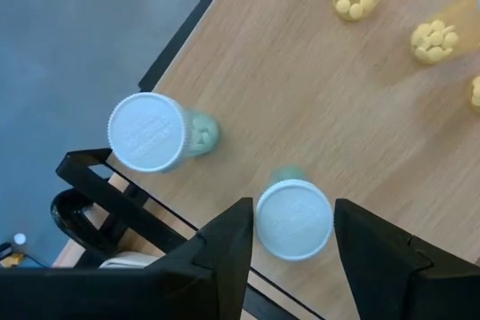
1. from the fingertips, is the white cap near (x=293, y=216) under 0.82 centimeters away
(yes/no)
no
